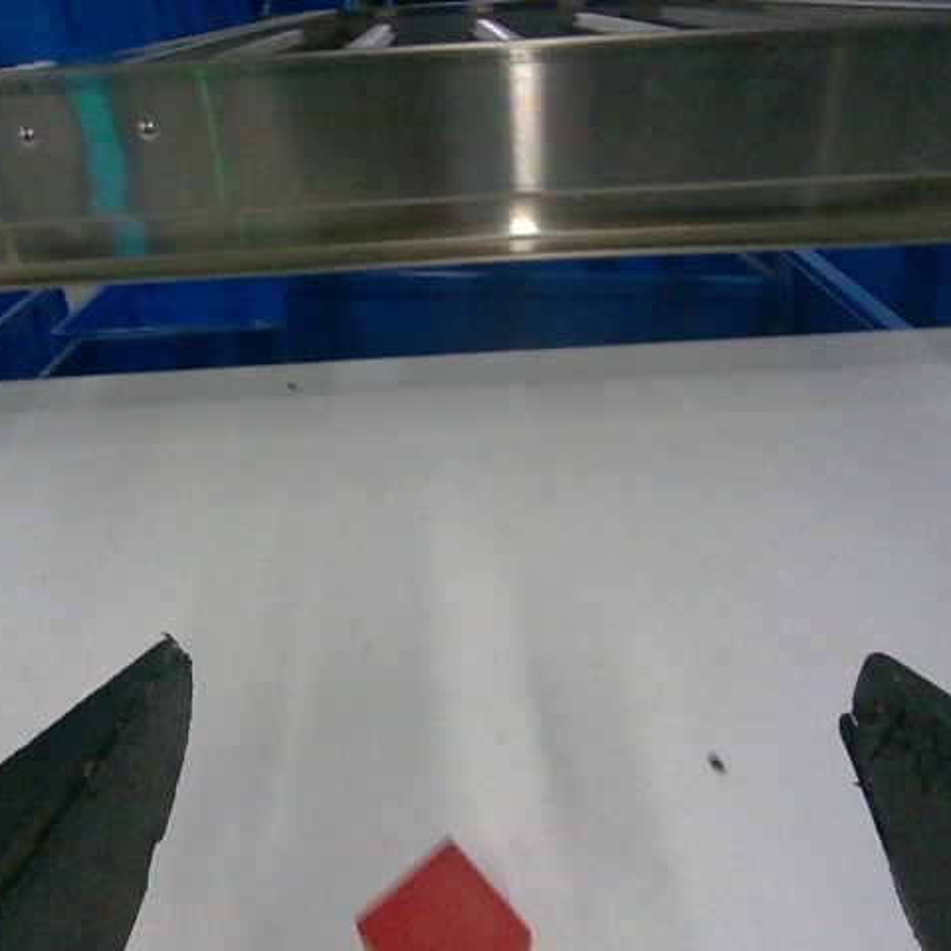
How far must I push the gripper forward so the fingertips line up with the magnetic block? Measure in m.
0.051 m
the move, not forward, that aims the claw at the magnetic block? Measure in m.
left: 0.010 m, then down: 0.130 m
